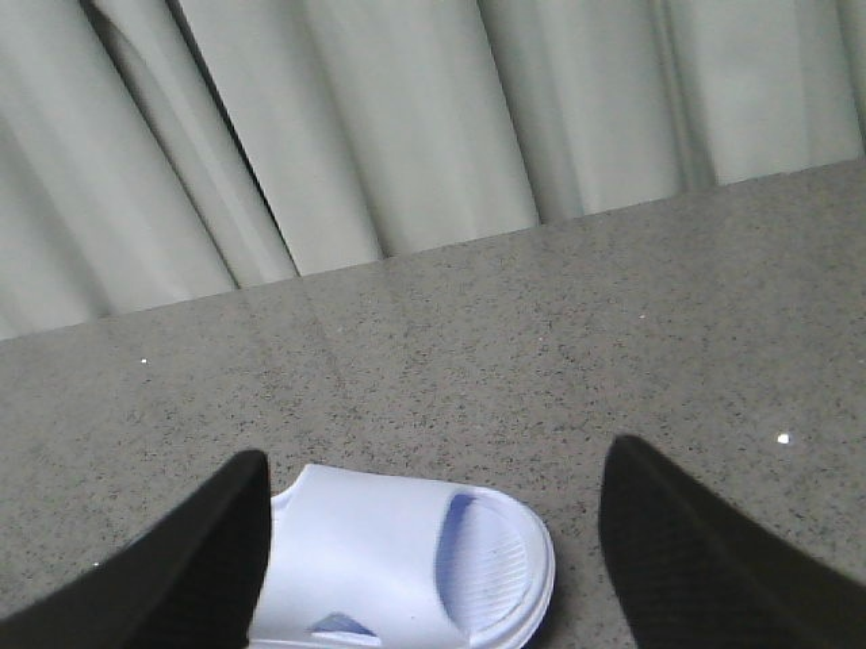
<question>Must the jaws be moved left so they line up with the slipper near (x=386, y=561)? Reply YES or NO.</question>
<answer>YES.</answer>
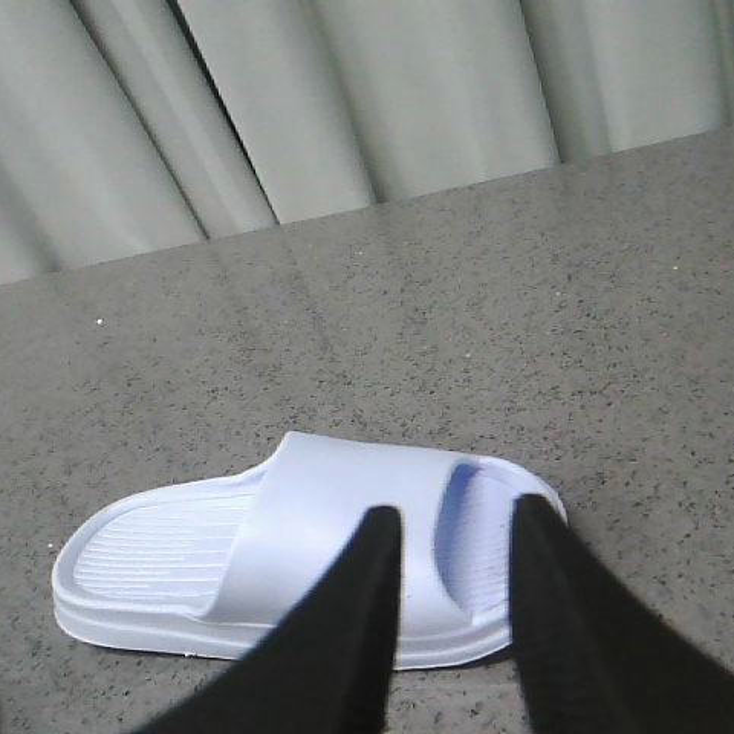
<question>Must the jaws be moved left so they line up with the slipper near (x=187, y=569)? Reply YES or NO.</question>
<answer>YES.</answer>
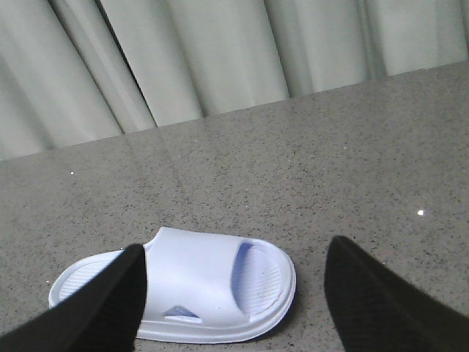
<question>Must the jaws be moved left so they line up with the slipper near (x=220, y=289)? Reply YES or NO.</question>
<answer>YES.</answer>
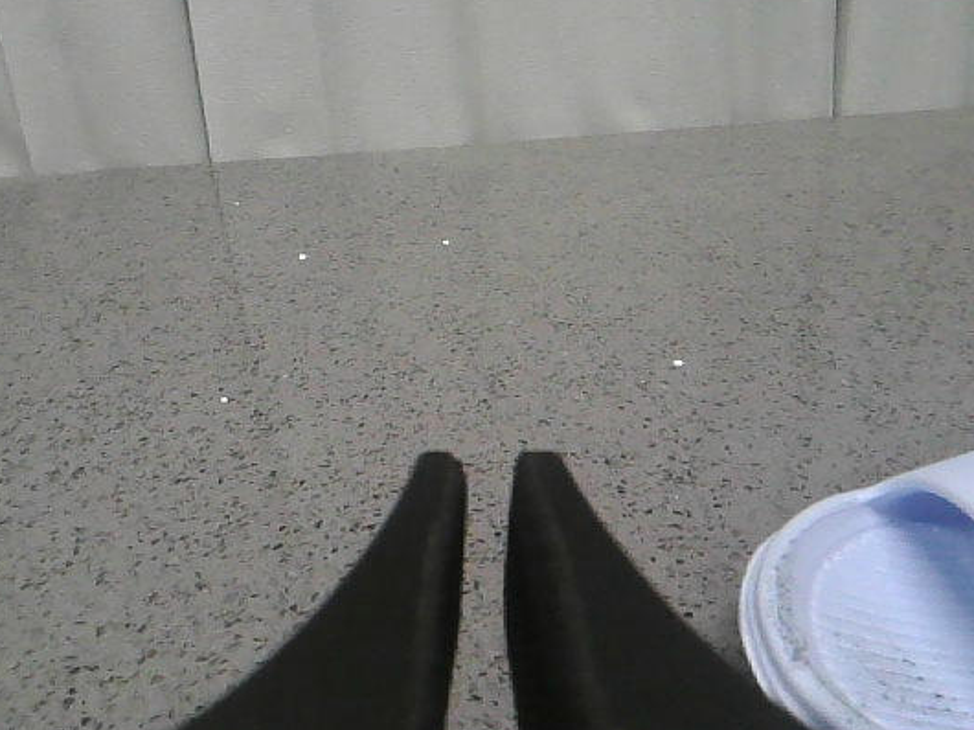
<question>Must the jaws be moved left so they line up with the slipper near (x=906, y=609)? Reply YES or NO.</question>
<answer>NO.</answer>
